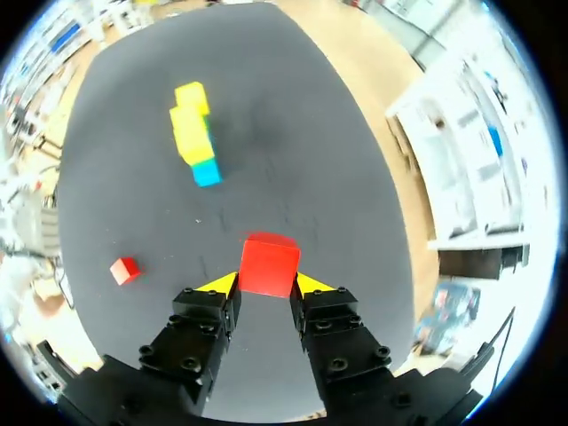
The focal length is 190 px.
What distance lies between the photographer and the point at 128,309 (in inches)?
8.08

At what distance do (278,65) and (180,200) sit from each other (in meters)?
0.316

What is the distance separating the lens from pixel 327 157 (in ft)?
0.916

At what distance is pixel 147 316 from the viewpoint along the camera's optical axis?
21.0cm

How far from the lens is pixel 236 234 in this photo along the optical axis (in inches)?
9.71

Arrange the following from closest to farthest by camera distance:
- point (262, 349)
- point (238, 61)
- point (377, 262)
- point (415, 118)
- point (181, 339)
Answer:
point (181, 339) → point (262, 349) → point (377, 262) → point (238, 61) → point (415, 118)

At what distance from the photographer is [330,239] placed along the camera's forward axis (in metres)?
0.262

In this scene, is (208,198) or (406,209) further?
(406,209)

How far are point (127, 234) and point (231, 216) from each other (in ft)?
0.567

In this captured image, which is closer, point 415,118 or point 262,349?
point 262,349

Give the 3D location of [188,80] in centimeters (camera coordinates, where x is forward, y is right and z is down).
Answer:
(27.4, -16.1, -24.4)

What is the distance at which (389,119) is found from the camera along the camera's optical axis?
117.8cm

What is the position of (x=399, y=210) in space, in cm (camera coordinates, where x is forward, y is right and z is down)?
(28.3, 23.0, 0.7)

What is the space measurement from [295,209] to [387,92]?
1759 millimetres

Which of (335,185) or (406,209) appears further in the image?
(406,209)

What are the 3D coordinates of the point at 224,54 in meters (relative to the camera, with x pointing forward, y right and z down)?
(0.293, -0.103, -0.326)

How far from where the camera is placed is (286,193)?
26.3cm

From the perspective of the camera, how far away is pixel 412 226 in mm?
1060

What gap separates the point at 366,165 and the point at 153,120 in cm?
37.8

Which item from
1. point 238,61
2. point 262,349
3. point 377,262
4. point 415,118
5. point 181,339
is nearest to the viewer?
point 181,339

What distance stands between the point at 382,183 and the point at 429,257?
134.7 centimetres

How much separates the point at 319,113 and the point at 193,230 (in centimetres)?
27.8

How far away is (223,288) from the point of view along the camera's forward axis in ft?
0.271
